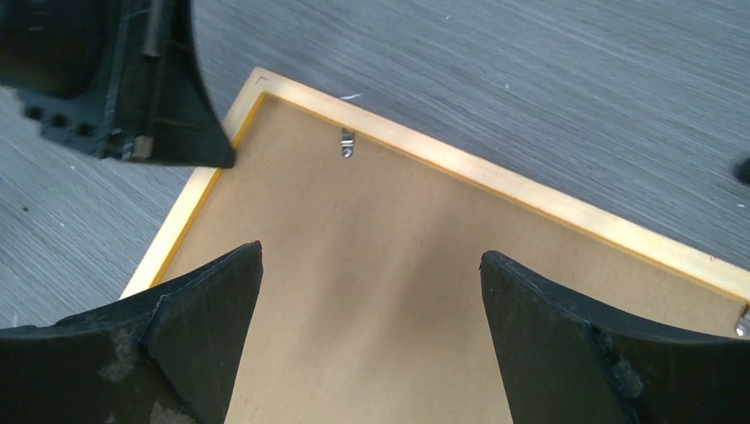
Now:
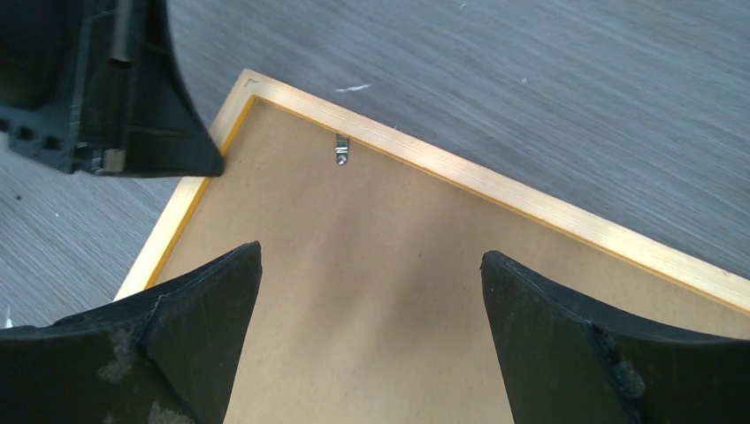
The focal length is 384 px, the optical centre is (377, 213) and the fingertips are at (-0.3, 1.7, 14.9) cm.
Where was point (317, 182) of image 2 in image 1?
[323, 174]
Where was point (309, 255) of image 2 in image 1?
[315, 245]
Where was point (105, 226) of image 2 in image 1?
[109, 234]
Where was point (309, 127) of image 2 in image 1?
[316, 122]
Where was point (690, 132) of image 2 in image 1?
[664, 132]
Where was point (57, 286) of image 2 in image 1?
[63, 293]
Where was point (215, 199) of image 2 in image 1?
[226, 189]
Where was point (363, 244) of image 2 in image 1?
[366, 236]
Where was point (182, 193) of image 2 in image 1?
[193, 185]
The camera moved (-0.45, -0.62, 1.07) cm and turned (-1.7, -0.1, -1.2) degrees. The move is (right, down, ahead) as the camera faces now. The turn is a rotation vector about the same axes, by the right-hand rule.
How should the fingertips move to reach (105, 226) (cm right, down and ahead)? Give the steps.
Match in image 1: (109, 234)
Lens distortion: small
Without the rotation = (109, 234) rotated by (1.7, 0.1, 1.2) degrees = (110, 217)
Parallax in y = 217 - 226 = -9 px, too small to triangulate
Depth ≈ 27.0 cm
Right of the camera ≈ -19.4 cm
Down from the camera ≈ 0.9 cm
Offset = (right, down, depth) - fingertips = (-19.4, 0.9, 27.0) - (-0.3, 1.7, 14.9) = (-19.1, -0.8, 12.1) cm
If I closed now, would that point be between the fingertips? no
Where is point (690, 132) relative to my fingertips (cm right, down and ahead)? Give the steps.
Match in image 1: (664, 132)
Lens distortion: small
Without the rotation = (664, 132) rotated by (1.7, 0.1, 1.2) degrees = (669, 126)
Parallax in x = 669 - 690 = -21 px
Pixels from centre = 669 - 377 = 292 px
Depth = (focal length · move right - pixels from centre · move ahead) / parallax = (384 · (-0.45) - 292 · 1.07) / (-21) = (-172.8 - 312.44) / (-21) = -485.24 / (-21) = 23.1 cm
Right of the camera ≈ 19.1 cm
Down from the camera ≈ -4.9 cm
Offset = (right, down, depth) - fingertips = (19.1, -4.9, 23.1) - (-0.3, 1.7, 14.9) = (19.4, -6.6, 8.2) cm
If I closed now, would that point be between the fingertips? no
